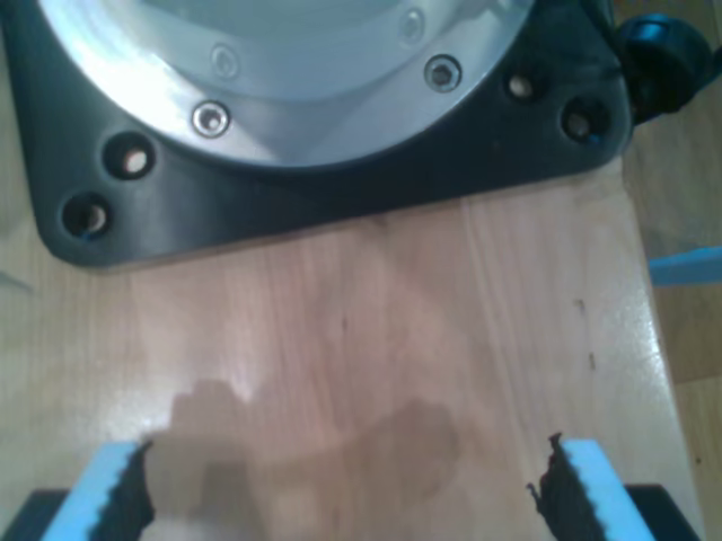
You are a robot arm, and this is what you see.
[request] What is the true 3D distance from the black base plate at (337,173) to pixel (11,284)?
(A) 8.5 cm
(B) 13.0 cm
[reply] A
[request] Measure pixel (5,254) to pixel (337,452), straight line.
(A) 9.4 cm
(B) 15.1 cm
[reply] A
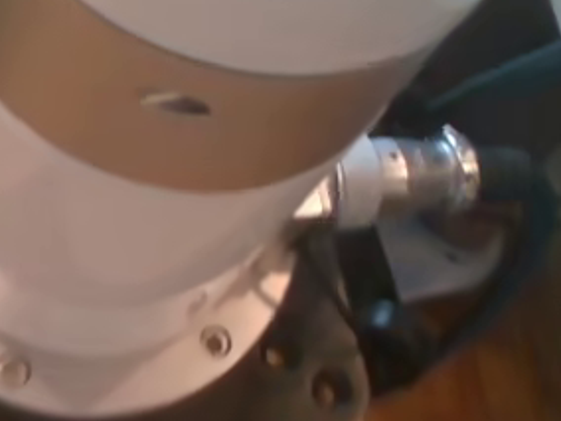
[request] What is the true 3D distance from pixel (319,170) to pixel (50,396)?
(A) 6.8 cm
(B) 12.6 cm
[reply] B
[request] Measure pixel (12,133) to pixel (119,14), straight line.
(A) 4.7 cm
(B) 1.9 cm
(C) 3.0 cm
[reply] A
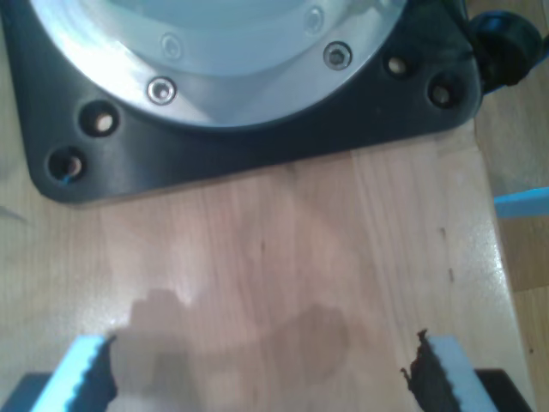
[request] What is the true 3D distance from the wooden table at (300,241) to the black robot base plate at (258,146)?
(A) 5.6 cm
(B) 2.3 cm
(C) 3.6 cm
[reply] C
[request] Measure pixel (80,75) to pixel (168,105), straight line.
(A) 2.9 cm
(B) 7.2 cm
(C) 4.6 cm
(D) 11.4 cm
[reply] A
